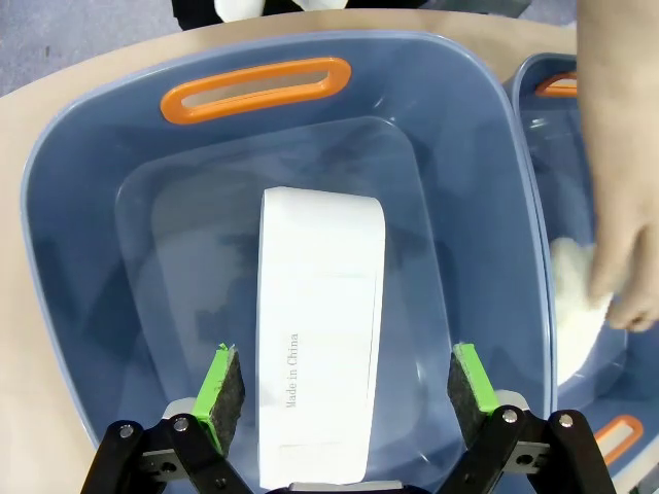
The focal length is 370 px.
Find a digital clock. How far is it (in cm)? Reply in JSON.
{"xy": [320, 310], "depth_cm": 13.5}
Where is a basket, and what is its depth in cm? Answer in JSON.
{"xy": [94, 227], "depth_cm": 16.0}
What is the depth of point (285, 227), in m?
0.133
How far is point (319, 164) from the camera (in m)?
0.211
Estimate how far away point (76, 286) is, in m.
0.132
